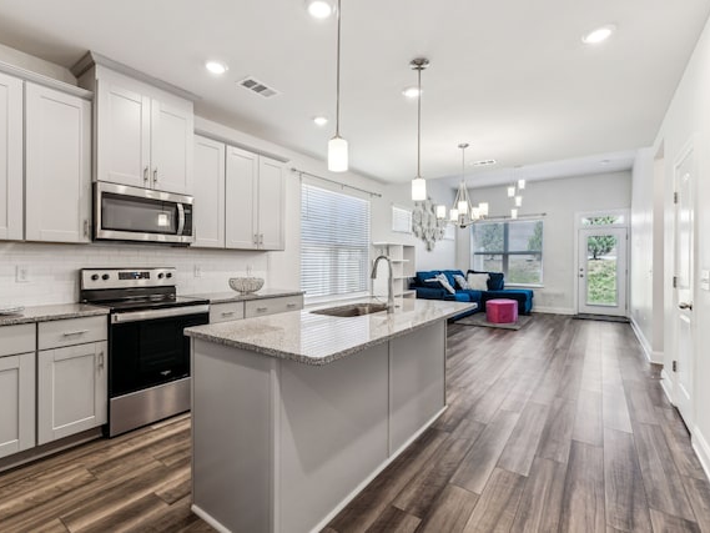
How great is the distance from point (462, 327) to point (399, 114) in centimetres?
440

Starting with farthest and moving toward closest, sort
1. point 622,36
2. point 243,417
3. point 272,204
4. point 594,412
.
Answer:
point 272,204 → point 594,412 → point 622,36 → point 243,417

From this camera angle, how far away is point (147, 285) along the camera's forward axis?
3.18 metres

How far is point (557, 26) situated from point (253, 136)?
125 inches

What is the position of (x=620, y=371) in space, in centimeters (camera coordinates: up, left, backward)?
(-118, -298, -432)

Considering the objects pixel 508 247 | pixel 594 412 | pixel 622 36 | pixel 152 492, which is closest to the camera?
pixel 152 492

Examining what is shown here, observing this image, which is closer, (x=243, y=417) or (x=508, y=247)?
(x=243, y=417)

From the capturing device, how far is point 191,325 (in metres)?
3.05

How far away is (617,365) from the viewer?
4.58 m

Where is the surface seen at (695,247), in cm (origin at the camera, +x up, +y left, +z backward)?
(12, -227, -257)

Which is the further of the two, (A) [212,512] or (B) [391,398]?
(B) [391,398]

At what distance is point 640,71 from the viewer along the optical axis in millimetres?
3003

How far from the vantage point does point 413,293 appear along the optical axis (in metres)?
6.96

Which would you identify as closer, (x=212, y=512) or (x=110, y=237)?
(x=212, y=512)

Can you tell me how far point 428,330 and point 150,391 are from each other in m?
2.16

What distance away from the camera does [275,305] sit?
3.90 m

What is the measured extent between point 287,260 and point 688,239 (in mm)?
3892

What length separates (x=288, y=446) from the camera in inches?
63.0

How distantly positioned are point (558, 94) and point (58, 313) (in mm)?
4231

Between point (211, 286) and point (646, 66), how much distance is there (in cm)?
425

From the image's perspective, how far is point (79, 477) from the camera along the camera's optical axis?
2137mm

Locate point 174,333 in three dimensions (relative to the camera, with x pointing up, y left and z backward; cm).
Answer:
(-53, 143, -293)

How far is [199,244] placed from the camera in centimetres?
351
